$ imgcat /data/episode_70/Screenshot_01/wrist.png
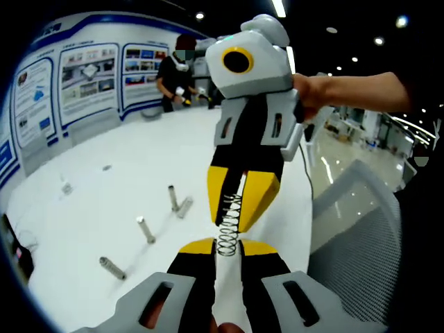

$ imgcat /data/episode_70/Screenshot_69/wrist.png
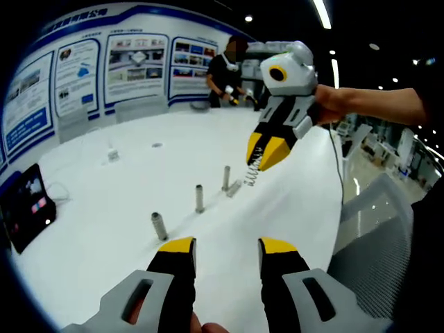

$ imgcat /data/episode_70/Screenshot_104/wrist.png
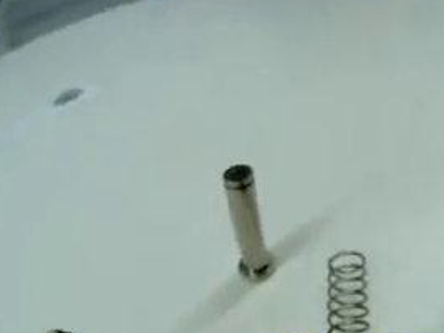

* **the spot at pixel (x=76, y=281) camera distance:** 0.175 m
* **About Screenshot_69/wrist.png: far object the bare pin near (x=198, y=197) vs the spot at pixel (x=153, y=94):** the spot at pixel (x=153, y=94)
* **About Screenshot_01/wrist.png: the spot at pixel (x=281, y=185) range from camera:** 0.373 m
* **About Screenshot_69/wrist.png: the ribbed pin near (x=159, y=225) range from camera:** 0.180 m
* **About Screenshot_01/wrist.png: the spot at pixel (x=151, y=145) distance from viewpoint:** 0.550 m
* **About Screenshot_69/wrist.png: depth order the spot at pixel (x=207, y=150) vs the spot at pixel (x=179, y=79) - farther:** the spot at pixel (x=179, y=79)
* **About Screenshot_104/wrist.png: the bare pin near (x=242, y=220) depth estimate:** 0.136 m
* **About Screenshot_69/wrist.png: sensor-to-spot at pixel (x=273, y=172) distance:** 0.411 m
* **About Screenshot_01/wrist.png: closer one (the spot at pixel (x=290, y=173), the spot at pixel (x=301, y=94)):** the spot at pixel (x=301, y=94)
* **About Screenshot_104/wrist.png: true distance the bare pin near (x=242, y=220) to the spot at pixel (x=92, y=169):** 0.163 m
